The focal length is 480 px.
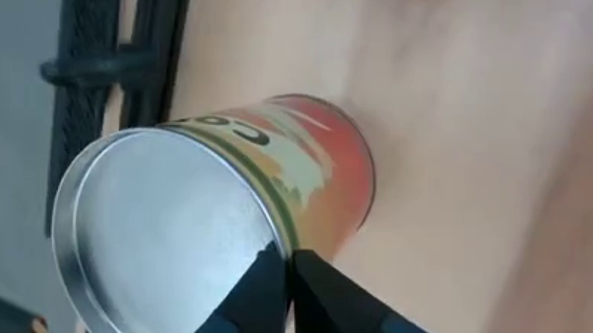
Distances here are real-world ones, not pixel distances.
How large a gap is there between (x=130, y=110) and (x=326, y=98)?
0.10 metres

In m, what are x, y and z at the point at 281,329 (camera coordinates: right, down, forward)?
(-0.002, 0.024, 0.069)

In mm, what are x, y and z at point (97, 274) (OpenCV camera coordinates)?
(-57, 31, 130)

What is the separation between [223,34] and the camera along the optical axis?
0.826 ft

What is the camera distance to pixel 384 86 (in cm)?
22.9

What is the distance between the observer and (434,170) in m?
0.22

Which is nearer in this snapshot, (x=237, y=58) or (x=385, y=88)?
(x=385, y=88)

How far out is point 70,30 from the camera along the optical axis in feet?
0.81

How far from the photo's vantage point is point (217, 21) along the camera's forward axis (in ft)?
0.83

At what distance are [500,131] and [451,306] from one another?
0.08 meters

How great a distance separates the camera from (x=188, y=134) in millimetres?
114

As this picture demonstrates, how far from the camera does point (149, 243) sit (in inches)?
4.93

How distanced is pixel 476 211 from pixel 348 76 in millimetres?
84

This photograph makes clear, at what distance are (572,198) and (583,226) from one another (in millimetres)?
12

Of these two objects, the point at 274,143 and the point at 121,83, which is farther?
the point at 121,83

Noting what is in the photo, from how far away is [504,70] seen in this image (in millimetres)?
214

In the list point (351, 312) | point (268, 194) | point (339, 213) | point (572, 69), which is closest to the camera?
point (351, 312)
